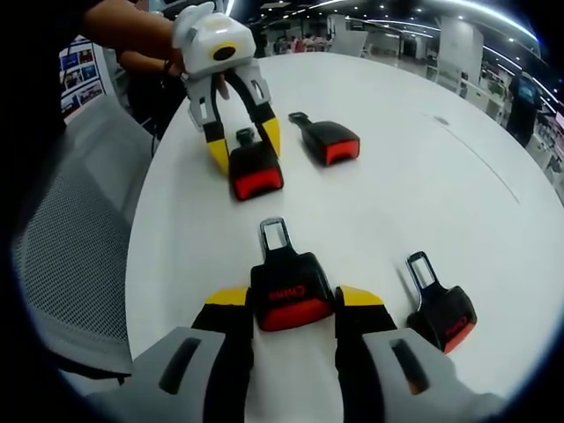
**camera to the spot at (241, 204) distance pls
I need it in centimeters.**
18.4 cm

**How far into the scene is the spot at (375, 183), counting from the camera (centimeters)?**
18.5 cm

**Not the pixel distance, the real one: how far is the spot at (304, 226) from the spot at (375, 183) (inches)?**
3.7 in

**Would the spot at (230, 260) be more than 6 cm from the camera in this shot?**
yes

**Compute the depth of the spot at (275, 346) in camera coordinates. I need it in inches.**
4.0 in

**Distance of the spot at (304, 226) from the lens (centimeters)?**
16.1 cm

